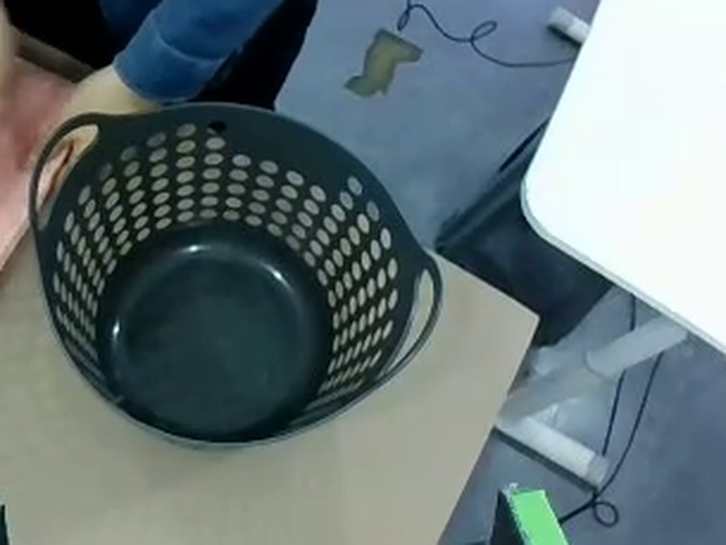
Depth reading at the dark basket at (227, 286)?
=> Roughly 0.750 metres.
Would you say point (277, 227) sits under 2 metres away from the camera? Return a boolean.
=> True
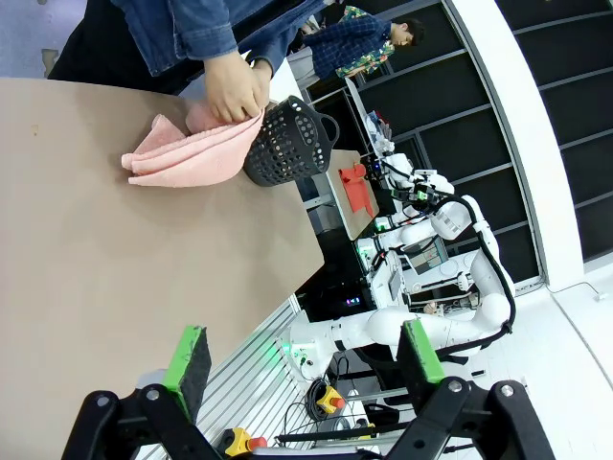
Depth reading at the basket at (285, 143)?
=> Roughly 0.869 metres.
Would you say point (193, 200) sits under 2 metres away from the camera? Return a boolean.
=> True
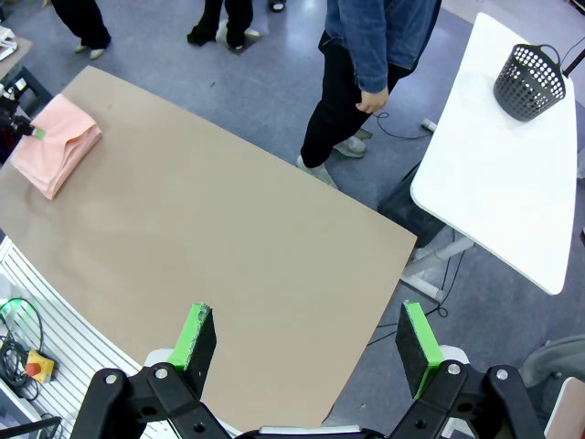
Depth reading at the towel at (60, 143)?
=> Roughly 0.711 metres.
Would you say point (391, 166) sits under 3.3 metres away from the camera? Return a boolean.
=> True
